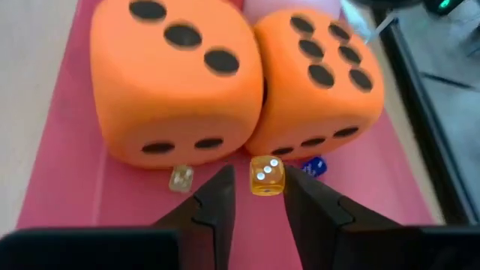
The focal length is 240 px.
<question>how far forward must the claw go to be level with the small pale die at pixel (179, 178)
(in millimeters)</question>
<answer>39 millimeters</answer>
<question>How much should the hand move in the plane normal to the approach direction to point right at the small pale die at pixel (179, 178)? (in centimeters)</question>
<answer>left by 4.8 centimeters, down by 2.5 centimeters</answer>
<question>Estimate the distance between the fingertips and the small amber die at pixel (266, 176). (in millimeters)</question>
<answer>8 millimeters</answer>
